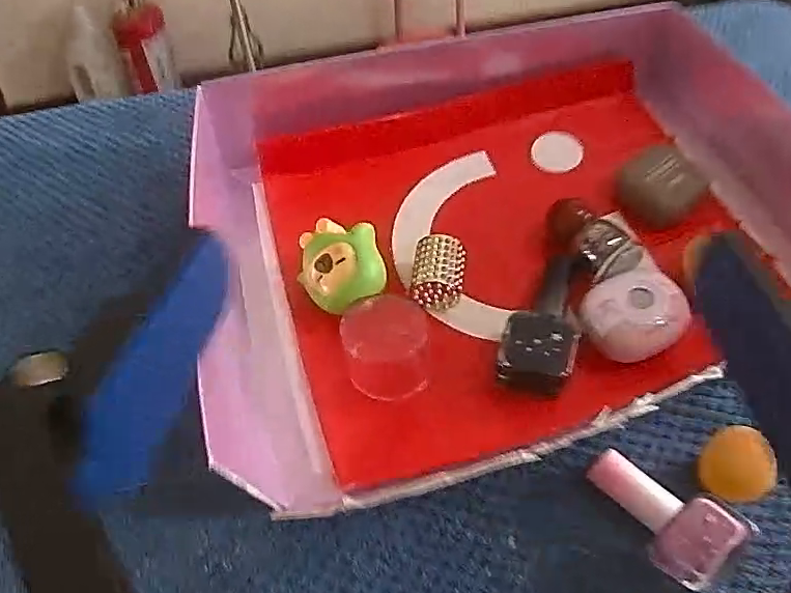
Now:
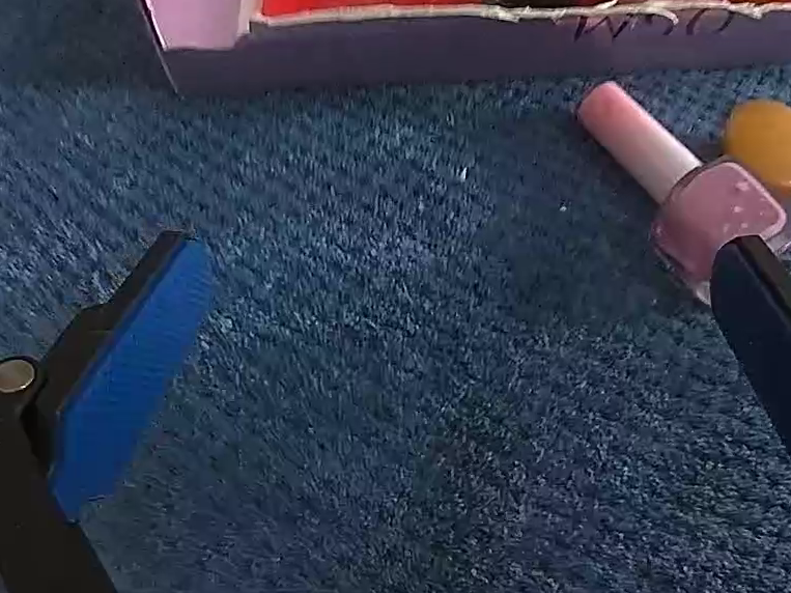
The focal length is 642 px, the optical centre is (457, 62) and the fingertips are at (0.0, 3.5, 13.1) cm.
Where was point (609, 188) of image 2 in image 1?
[615, 525]
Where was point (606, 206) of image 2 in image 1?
[614, 540]
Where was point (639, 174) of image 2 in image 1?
[637, 515]
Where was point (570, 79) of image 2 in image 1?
[579, 444]
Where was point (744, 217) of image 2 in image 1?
[714, 538]
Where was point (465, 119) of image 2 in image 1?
[504, 495]
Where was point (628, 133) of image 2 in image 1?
[627, 489]
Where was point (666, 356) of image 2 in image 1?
out of view
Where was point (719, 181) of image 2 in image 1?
[696, 517]
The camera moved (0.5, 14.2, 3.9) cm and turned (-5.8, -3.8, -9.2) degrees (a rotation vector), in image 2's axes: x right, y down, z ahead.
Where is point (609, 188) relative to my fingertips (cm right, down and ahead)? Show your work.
Match in image 1: (615, 525)
Lens distortion: too large to triangulate
Estimated depth ≈ 18.6 cm
Right of the camera ≈ 4.5 cm
Down from the camera ≈ 3.8 cm
Offset = (right, down, depth) - fingertips = (4.5, 3.8, 18.6) - (0.0, 3.5, 13.1) = (4.5, 0.3, 5.5) cm
Is that point where the fingertips would close? no
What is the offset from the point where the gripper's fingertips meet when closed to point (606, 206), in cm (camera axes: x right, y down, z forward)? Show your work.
Match in image 1: (614, 540)
Lens distortion: too large to triangulate
Estimated depth ≈ 18.1 cm
Right of the camera ≈ 4.4 cm
Down from the camera ≈ 4.2 cm
Offset = (right, down, depth) - fingertips = (4.4, 4.2, 18.1) - (0.0, 3.5, 13.1) = (4.4, 0.7, 5.0) cm
Is that point where the fingertips would close? no
